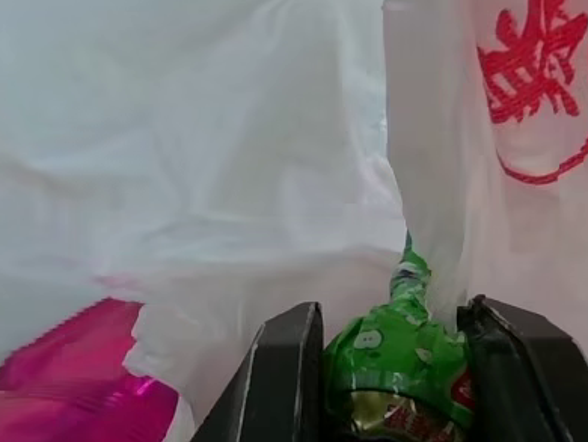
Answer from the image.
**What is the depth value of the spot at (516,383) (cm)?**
6.8 centimetres.

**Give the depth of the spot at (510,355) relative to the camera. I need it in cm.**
6.5 centimetres.

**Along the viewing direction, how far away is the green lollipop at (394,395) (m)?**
0.074 metres.

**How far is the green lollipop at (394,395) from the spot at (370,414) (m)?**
0.004 metres.

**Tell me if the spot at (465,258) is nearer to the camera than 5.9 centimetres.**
No.

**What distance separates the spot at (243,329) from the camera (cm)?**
11.2 centimetres.

